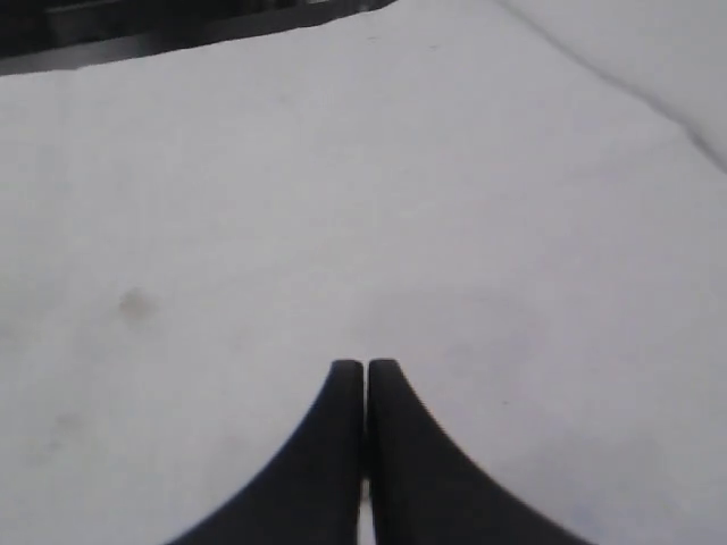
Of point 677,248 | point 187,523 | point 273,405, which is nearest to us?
point 187,523

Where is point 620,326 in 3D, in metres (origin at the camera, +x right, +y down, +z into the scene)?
(0.125, 0.039, 0.273)

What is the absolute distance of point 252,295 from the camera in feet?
0.943

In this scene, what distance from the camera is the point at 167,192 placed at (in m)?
0.349

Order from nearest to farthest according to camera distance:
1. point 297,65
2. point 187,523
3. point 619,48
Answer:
point 187,523
point 619,48
point 297,65

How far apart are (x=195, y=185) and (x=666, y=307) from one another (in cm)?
27.7

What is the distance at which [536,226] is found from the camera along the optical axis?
1.064 ft

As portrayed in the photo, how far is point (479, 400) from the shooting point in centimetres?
24.4

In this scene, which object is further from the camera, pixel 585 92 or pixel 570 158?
pixel 585 92

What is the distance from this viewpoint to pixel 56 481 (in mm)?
217

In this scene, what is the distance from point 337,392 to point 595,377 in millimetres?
192

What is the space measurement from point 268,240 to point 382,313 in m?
0.083

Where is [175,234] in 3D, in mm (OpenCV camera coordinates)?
(-109, -7, 322)

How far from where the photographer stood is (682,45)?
383 millimetres

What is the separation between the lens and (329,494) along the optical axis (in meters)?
0.070

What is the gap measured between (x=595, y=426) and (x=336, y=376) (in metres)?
0.174

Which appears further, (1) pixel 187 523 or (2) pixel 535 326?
(2) pixel 535 326

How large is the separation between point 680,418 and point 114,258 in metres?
0.289

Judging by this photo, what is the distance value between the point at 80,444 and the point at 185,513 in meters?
0.056

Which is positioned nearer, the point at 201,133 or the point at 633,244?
the point at 633,244

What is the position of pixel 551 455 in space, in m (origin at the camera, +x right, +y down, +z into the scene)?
(0.076, 0.085, 0.227)

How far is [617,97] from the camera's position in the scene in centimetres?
41.7

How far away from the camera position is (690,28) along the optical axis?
14.88 inches
